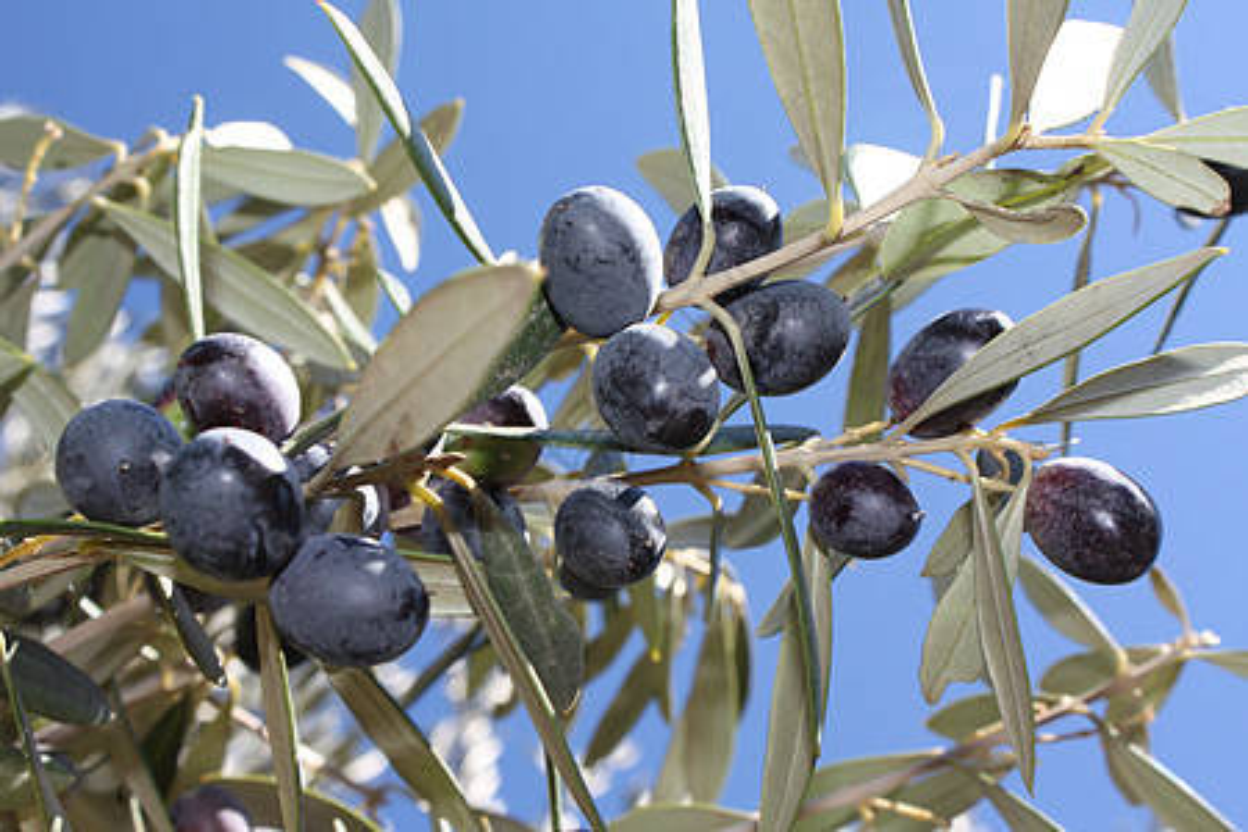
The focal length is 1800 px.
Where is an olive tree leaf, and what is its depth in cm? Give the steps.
Location: (1060, 328)
Endpoints: (897, 428), (1224, 250)
Span in the image = sqrt((1224 - 897)^2 + (428 - 250)^2) = 372 px
True span: about 5.0 cm
Depth = focal length * true span / span in the image = 1800 * 5.0 / 372 = 24.2 cm
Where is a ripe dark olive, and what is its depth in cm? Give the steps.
Location: (348, 600)
Endpoints: (270, 586), (428, 619)
Span in the image = sqrt((428 - 270)^2 + (619 - 586)^2) = 161 px
True span: about 2.0 cm
Depth = focal length * true span / span in the image = 1800 * 2.0 / 161 = 22.4 cm
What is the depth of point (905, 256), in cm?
26.6
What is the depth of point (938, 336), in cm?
26.3
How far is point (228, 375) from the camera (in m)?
0.237
